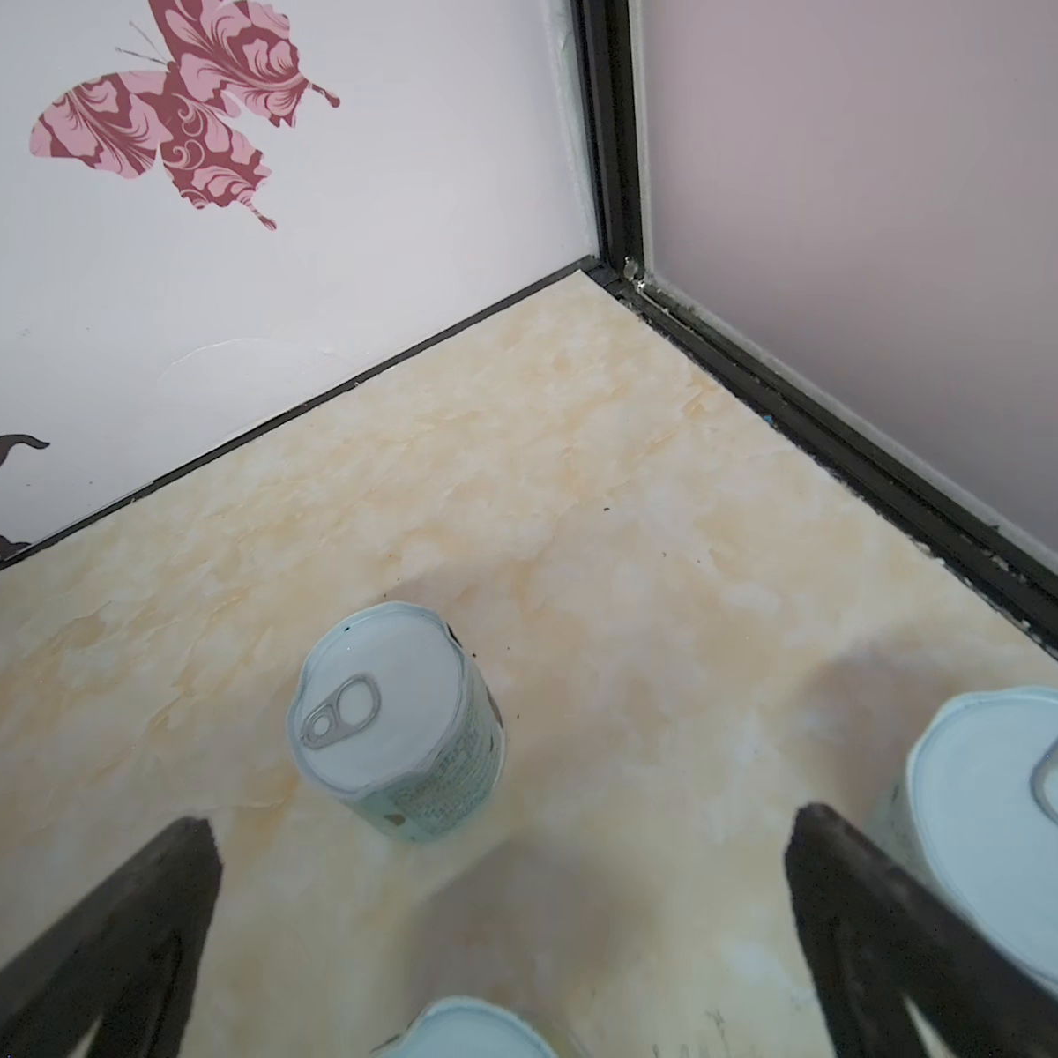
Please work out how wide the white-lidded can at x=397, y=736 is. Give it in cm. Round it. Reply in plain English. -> For the white-lidded can at x=397, y=736, the width is 9 centimeters.
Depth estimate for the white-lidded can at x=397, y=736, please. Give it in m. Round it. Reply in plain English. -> The range from the camera to the white-lidded can at x=397, y=736 is 0.22 meters.
